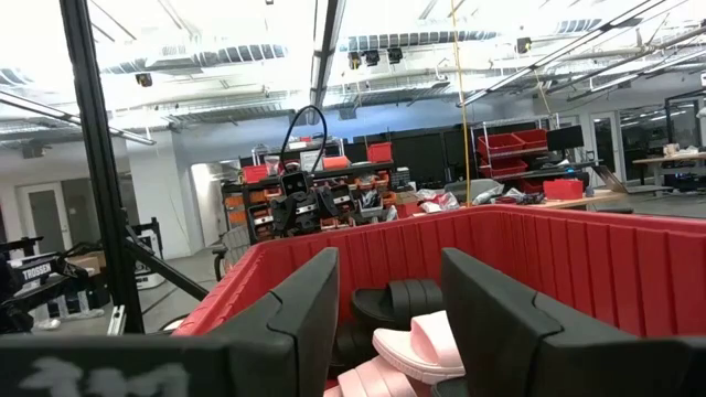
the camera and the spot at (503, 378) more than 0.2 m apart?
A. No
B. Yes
A.
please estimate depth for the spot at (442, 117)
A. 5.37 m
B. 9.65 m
A.
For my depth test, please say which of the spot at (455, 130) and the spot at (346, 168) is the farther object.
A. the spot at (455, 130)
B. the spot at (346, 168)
A.
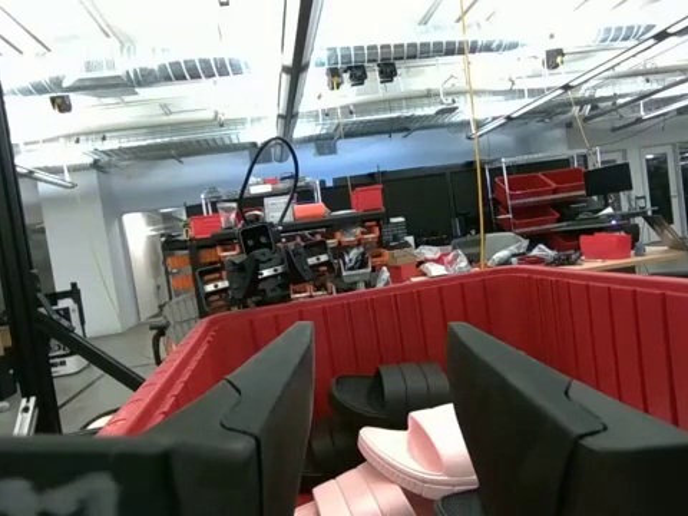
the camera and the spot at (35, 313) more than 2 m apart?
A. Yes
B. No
B.
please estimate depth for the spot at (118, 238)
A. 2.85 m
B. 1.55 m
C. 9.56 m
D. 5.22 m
D.
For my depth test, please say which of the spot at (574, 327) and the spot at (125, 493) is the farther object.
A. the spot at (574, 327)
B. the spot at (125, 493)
A.
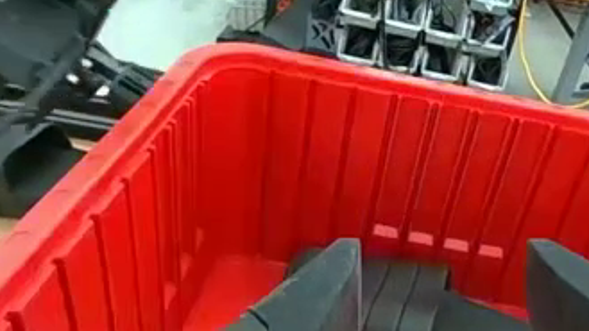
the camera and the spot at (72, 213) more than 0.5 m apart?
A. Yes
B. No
B.
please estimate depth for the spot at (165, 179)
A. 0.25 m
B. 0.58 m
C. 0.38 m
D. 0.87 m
C.
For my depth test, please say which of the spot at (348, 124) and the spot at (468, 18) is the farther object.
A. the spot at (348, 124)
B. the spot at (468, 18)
B.
